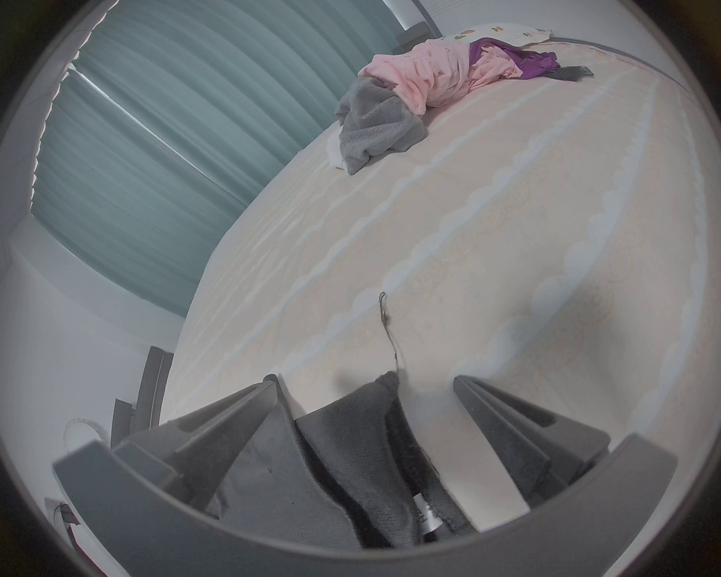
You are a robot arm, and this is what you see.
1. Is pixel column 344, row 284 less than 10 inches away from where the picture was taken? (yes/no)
yes
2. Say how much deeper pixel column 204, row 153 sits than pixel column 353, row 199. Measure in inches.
Depth difference is 26.6 inches.
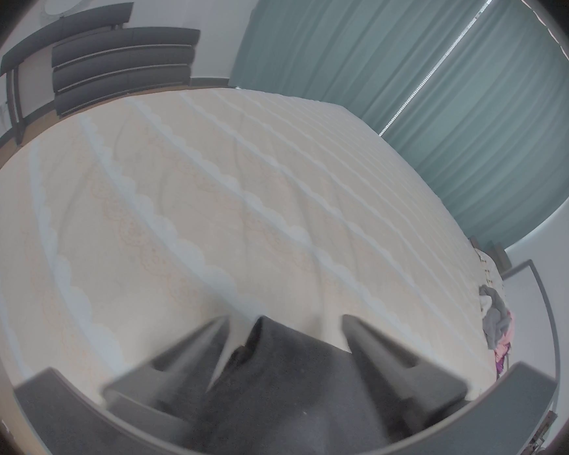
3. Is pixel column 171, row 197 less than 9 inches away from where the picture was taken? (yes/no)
yes
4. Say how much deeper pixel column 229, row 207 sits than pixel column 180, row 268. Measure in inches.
Depth difference is 1.8 inches.
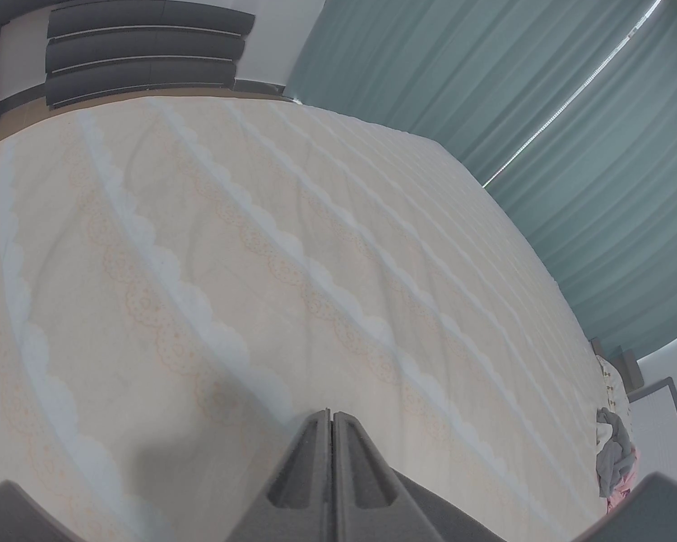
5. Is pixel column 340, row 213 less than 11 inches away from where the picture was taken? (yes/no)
yes
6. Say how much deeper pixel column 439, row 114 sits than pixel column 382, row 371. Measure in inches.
Depth difference is 42.3 inches.
